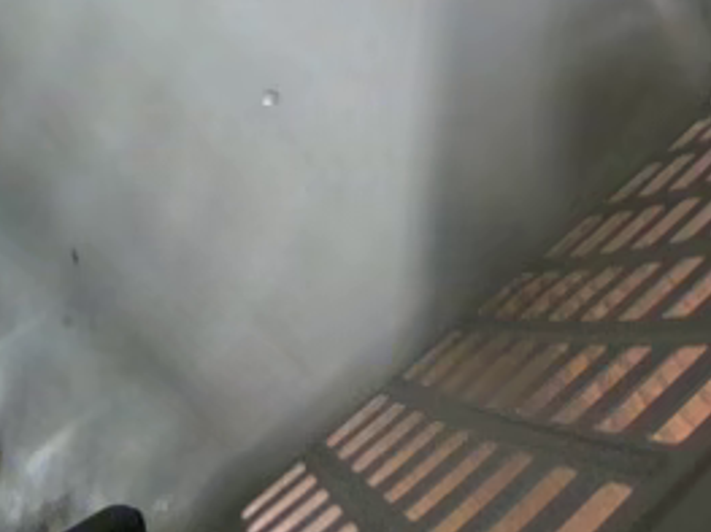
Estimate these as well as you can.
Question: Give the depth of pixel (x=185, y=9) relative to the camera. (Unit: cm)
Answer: The range from the camera to pixel (x=185, y=9) is 35.7 centimeters.

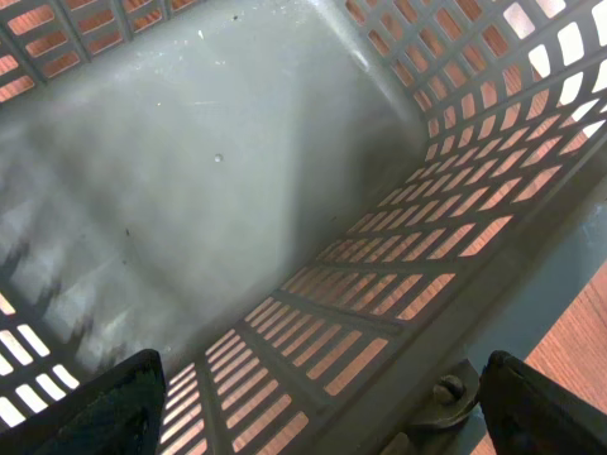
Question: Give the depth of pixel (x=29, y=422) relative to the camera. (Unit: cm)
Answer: The range from the camera to pixel (x=29, y=422) is 6.3 centimeters.

